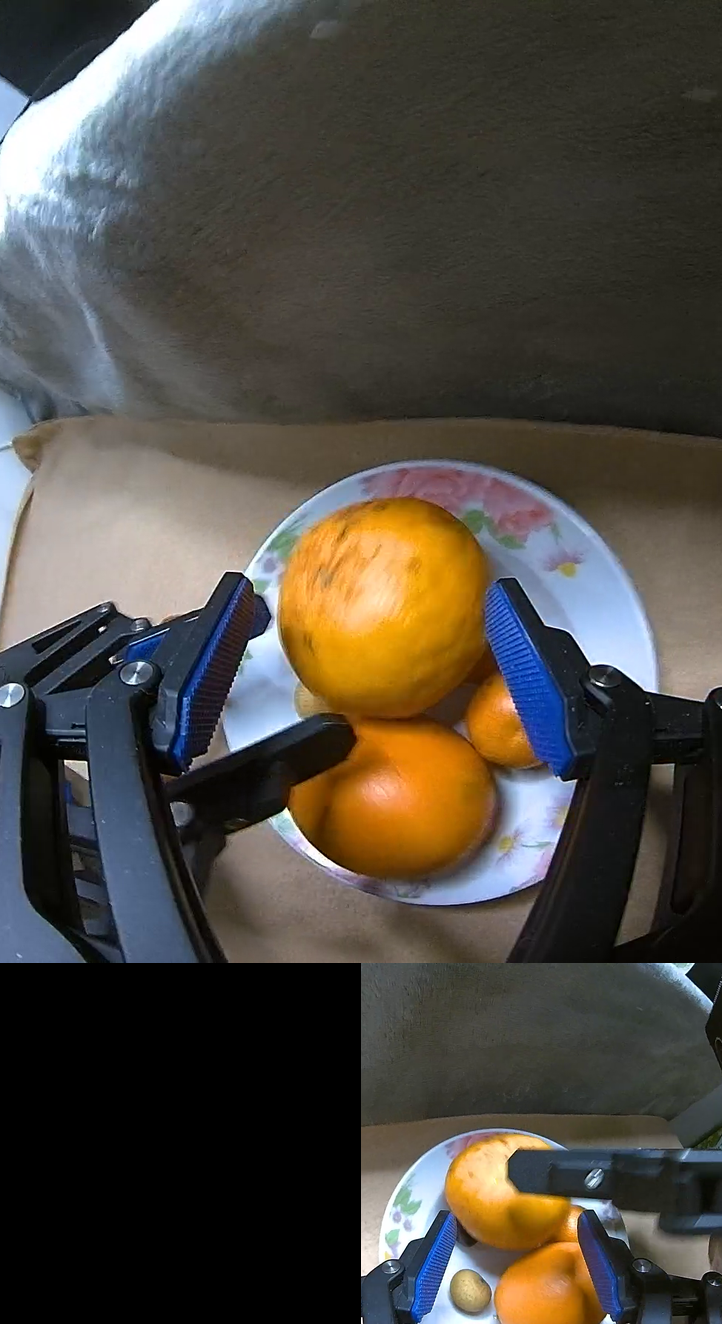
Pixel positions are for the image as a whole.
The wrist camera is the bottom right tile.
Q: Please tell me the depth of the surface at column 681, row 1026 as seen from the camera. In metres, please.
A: 0.184 m
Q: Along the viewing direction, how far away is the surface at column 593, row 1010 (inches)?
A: 5.7 in
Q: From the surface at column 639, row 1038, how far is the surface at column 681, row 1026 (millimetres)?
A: 46 mm
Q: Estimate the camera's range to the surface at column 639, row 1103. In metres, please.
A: 0.290 m
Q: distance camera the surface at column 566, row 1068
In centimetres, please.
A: 18.9 cm
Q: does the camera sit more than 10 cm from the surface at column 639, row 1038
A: yes
